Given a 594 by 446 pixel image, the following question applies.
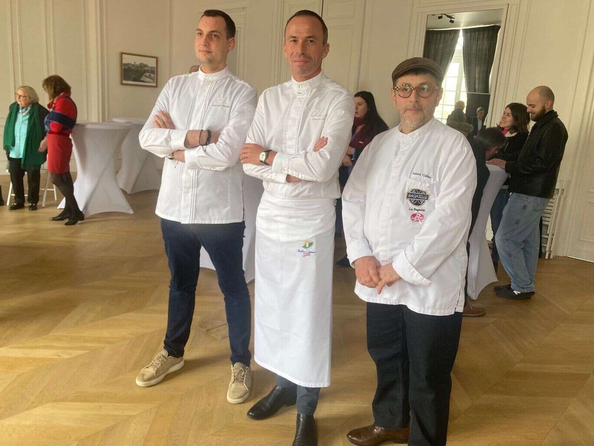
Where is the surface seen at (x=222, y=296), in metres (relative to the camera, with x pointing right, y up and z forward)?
(-0.58, -0.57, 3.77)

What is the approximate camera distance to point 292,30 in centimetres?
196

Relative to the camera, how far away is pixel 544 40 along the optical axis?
18.6 ft

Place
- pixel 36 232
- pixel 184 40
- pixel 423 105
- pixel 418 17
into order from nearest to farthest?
pixel 423 105
pixel 36 232
pixel 418 17
pixel 184 40

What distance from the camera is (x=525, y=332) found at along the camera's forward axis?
3473 millimetres

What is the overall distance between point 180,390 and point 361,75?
598 centimetres

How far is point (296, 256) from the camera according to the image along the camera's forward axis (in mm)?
2046

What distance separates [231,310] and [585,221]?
4.87 meters

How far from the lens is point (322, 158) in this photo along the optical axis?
6.15ft

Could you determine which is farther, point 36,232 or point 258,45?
point 258,45

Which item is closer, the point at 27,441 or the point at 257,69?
the point at 27,441

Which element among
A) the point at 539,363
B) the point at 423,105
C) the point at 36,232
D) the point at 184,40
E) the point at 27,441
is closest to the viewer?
the point at 423,105

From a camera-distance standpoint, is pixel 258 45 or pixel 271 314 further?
pixel 258 45

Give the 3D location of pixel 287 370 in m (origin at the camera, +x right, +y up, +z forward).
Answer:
(-0.04, -0.65, 2.16)

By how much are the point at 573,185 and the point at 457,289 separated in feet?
15.4

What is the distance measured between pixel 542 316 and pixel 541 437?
1.75 meters

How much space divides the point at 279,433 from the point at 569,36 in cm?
547

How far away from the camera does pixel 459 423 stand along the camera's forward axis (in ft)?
7.70

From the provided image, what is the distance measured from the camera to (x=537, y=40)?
573cm

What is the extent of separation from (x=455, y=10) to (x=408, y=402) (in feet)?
18.9

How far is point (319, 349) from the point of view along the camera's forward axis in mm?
2104

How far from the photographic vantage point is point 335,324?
11.2ft

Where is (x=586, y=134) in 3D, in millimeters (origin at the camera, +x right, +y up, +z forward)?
(3233, 982, 5430)
